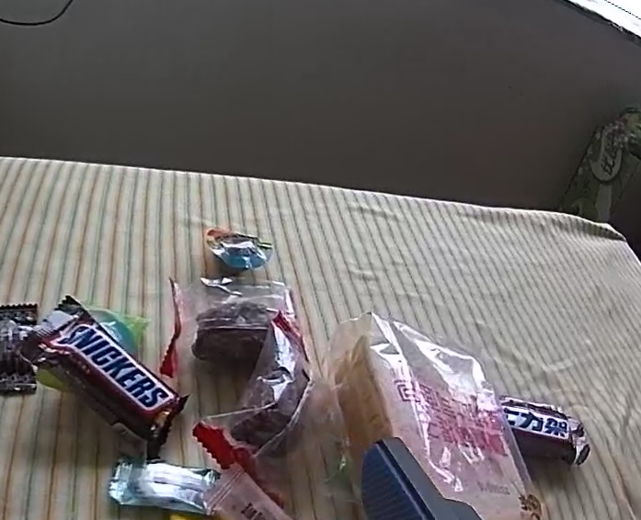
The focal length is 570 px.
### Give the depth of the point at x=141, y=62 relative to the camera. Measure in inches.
28 inches

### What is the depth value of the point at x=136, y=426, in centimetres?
22 centimetres

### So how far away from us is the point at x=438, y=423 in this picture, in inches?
9 inches

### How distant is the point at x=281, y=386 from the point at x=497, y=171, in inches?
32 inches

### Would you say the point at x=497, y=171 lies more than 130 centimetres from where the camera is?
No

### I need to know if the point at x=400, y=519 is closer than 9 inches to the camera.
Yes

